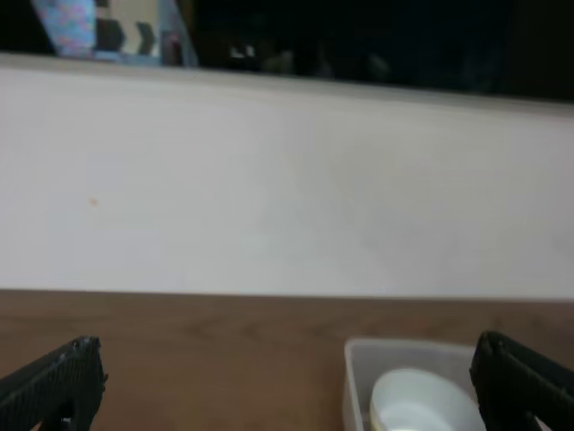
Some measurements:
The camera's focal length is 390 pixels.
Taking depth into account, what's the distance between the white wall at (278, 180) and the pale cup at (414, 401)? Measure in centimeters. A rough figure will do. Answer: roughly 37 centimeters
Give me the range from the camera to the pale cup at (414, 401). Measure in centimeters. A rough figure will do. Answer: roughly 45 centimeters
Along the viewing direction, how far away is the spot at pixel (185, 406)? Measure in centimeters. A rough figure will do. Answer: roughly 46 centimeters
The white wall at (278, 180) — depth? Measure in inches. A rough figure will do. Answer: roughly 25 inches
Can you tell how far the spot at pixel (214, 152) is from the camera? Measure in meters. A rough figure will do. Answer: roughly 0.61 meters
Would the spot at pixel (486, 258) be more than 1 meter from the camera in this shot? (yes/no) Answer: no
